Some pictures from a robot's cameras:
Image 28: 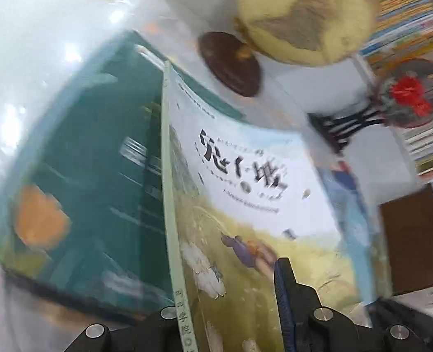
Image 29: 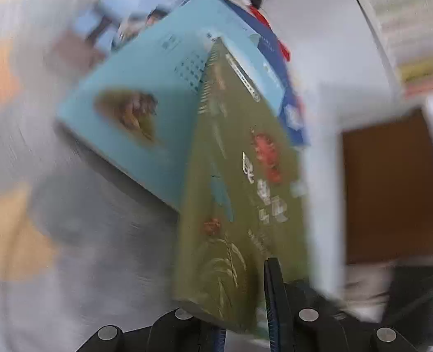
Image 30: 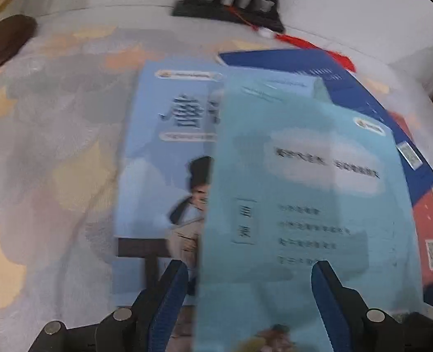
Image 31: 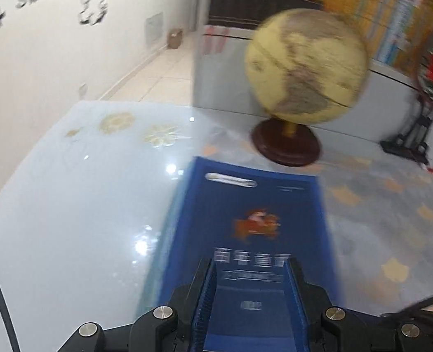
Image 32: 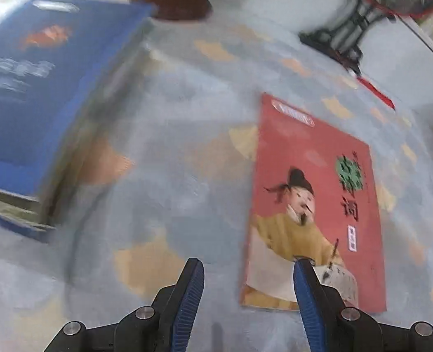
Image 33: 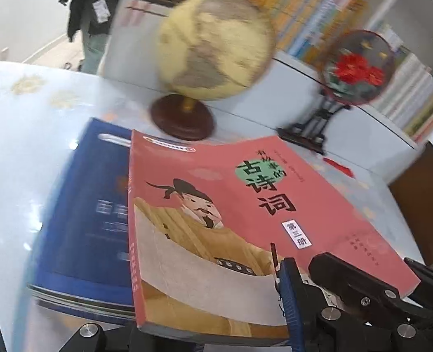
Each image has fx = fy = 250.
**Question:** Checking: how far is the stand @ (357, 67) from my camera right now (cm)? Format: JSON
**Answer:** {"value_cm": 49.2}

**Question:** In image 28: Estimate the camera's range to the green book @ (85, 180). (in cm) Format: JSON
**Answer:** {"value_cm": 16.8}

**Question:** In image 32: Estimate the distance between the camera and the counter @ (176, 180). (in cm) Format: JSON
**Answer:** {"value_cm": 18.2}

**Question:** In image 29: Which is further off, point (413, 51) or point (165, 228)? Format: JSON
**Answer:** {"value": "point (413, 51)"}

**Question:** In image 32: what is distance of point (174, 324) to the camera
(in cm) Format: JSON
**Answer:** {"value_cm": 7.2}

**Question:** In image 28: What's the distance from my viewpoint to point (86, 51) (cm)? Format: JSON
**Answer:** {"value_cm": 21.7}

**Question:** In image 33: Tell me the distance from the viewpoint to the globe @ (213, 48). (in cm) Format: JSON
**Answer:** {"value_cm": 31.5}

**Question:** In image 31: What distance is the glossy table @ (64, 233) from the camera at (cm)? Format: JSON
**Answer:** {"value_cm": 30.9}

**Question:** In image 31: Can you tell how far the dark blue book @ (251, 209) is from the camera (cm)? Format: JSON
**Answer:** {"value_cm": 27.4}

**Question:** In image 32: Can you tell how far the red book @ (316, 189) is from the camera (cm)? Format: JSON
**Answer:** {"value_cm": 22.5}

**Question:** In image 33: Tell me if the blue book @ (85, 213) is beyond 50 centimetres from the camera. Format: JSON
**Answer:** {"value": false}

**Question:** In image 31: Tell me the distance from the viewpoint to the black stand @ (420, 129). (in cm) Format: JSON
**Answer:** {"value_cm": 45.7}

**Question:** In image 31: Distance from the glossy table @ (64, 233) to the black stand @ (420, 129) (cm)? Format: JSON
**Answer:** {"value_cm": 74.2}

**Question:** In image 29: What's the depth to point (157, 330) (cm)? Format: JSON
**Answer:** {"value_cm": 6.8}

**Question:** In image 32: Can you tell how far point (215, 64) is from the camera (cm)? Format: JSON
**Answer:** {"value_cm": 27.1}

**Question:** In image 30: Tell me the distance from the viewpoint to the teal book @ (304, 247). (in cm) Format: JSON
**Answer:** {"value_cm": 13.3}

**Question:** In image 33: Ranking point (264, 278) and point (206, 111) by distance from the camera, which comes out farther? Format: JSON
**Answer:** {"value": "point (206, 111)"}

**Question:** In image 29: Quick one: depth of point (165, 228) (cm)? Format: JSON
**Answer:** {"value_cm": 18.9}

